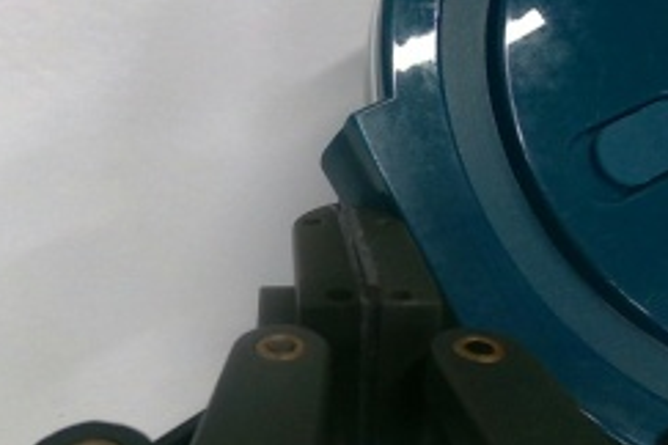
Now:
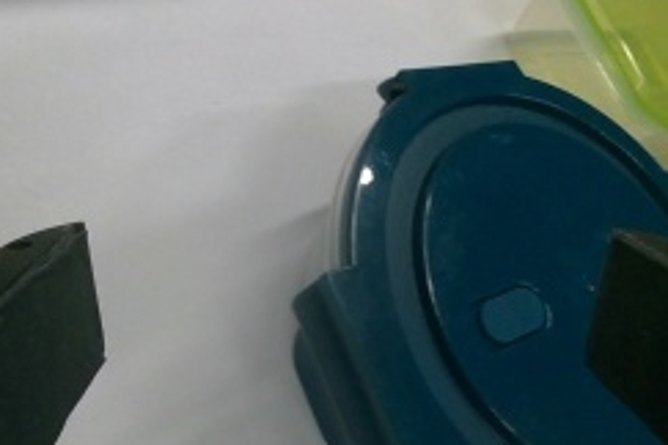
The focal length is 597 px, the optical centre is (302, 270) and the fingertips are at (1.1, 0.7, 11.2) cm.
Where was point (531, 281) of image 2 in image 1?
out of view
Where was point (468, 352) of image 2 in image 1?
[575, 205]
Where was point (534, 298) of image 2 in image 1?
out of view
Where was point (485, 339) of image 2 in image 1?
[603, 182]
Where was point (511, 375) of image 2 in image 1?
[645, 231]
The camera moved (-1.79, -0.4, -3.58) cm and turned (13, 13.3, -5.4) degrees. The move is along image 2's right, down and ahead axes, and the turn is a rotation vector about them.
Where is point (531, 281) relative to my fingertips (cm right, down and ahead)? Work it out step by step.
Same point in image 1: out of view, so can't triangulate
Depth: about 15.7 cm
Right of the camera = (x - centre x) * depth / focal length = (531 - 302) * 15.7 / 597 = 6.0 cm
Down from the camera = (y - centre y) * depth / focal length = (281 - 270) * 15.7 / 597 = 0.3 cm
Offset = (right, down, depth) - fingertips = (6.0, 0.3, 15.7) - (1.1, 0.7, 11.2) = (4.9, -0.4, 4.5) cm
Between the fingers? no
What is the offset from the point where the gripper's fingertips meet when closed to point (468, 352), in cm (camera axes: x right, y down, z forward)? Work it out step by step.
Same point in image 1: (575, 205)
Lens distortion: small
With the camera's turn undone = (575, 205) rotated by (-13, -13.3, 5.4) degrees = (420, 359)
Disparity in x = 420 - 468 = -48 px
Pixels from centre = 420 - 302 = 118 px
Depth = (focal length * move right - pixels from centre * move ahead) / disparity = (597 * (-1.79) - 118 * (-3.58)) / (-48) = (-1068.63 - (-422.44)) / (-48) = -646.19 / (-48) = 13.5 cm
Right of the camera = (x - centre x) * depth / focal length = (468 - 302) * 13.5 / 597 = 3.8 cm
Down from the camera = (y - centre y) * depth / focal length = (352 - 270) * 13.5 / 597 = 1.9 cm
Offset = (right, down, depth) - fingertips = (3.8, 1.9, 13.5) - (1.1, 0.7, 11.2) = (2.7, 1.2, 2.3) cm
Between the fingers? no
